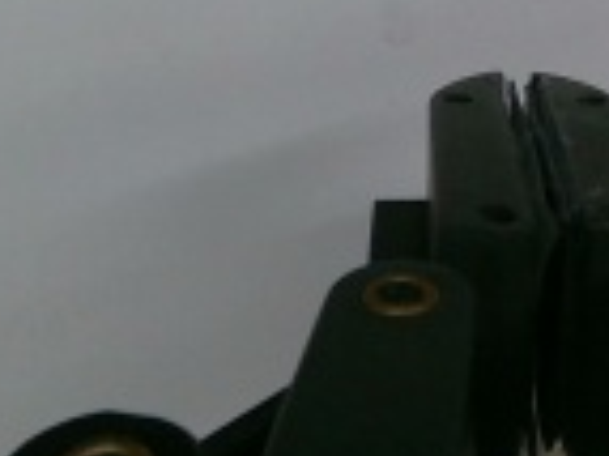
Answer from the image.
**Question:** Need the farther of the point at x=180, y=436 and the point at x=151, y=40 from the camera. Answer in JSON.
**Answer:** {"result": "point at x=151, y=40"}

**Question:** how far apart the point at x=151, y=40 and the point at x=180, y=436
[cm] Answer in JSON.
**Answer:** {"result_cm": 10.3}

**Question:** Camera distance of the point at x=146, y=189 (cm)? Answer in JSON.
**Answer:** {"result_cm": 15.0}

**Question:** How far is the point at x=146, y=189 from the point at x=134, y=159 (cm)? Answer in JSON.
**Answer:** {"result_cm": 0.6}

